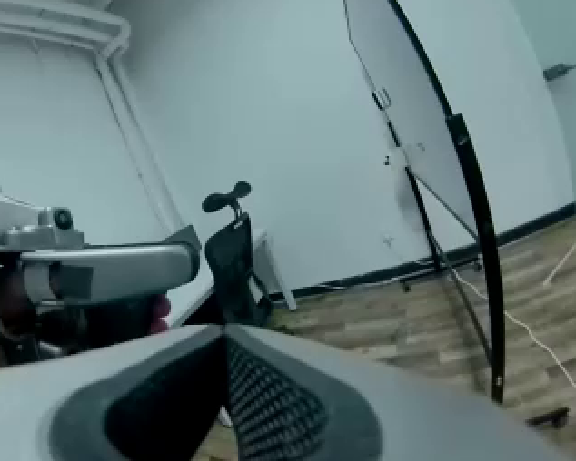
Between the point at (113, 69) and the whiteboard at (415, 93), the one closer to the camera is the whiteboard at (415, 93).
